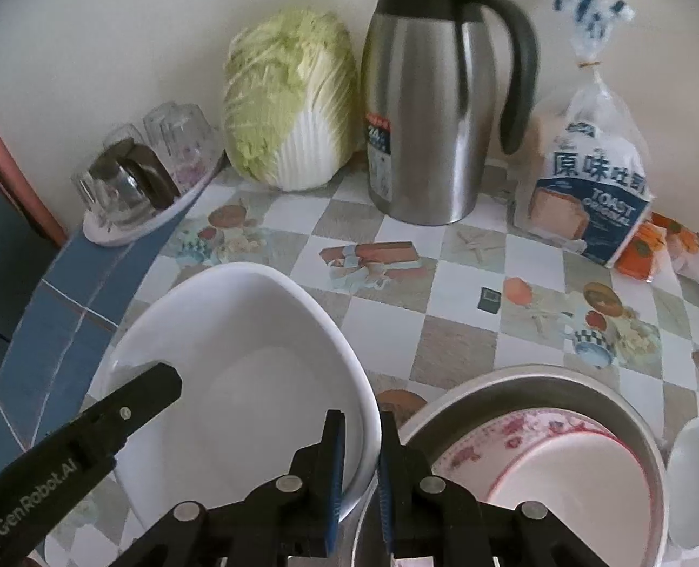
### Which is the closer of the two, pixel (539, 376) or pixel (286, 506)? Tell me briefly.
Pixel (286, 506).

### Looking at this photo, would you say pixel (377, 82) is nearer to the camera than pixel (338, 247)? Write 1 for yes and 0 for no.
1

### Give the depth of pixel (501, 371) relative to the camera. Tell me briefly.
Depth: 18.4 cm.

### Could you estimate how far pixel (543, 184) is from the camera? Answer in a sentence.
It's about 26.4 cm away.

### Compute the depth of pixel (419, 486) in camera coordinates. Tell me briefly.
Roughly 7.1 cm from the viewpoint.

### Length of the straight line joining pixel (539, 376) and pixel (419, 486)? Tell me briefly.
Somewhere around 14.9 cm.

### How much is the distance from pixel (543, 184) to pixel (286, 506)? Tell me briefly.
Best guess: 31.7 cm.

